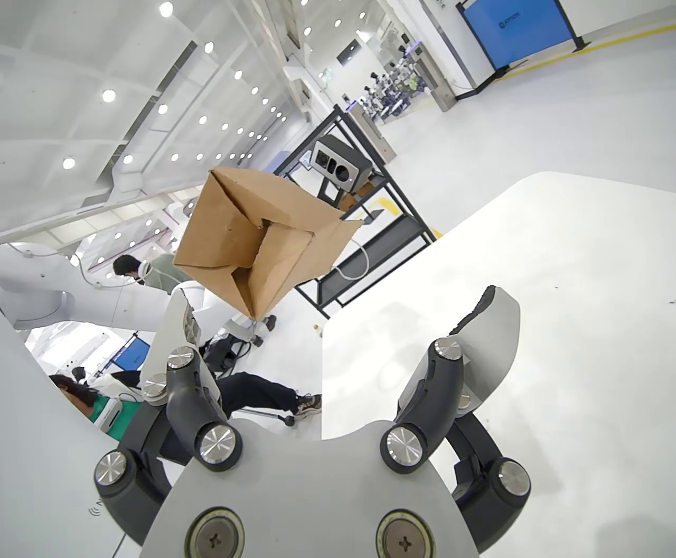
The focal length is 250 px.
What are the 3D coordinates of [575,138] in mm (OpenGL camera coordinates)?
(1679, 909, -1509)

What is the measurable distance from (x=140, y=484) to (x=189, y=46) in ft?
17.50

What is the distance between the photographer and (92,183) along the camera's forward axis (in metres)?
4.09

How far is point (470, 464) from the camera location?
2.80 inches

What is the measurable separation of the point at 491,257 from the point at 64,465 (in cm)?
63.9

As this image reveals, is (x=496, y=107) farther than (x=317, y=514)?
Yes

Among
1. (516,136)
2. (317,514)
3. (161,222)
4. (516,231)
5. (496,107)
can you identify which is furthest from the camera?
(161,222)

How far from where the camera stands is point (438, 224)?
201.7 centimetres

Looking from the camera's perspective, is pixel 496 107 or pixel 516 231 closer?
pixel 516 231

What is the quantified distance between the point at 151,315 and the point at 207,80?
5.44 m

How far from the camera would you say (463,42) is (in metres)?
3.10

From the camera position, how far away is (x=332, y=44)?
4740mm

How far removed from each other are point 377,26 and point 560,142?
15.735ft

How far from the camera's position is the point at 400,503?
0.05 metres

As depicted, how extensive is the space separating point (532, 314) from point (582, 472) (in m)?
0.17

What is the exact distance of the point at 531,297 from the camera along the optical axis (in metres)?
0.33

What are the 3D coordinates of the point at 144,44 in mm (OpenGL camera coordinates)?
(-2246, 2955, -3011)

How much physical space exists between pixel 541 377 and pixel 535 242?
0.22 meters

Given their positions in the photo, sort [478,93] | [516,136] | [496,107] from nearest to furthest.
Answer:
[516,136] < [496,107] < [478,93]

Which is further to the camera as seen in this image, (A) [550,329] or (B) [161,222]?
(B) [161,222]

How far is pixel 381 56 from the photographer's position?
4681 mm

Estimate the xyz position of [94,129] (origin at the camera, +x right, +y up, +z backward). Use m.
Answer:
(-3.177, 2.057, -3.401)

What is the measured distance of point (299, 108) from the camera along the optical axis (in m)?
5.28
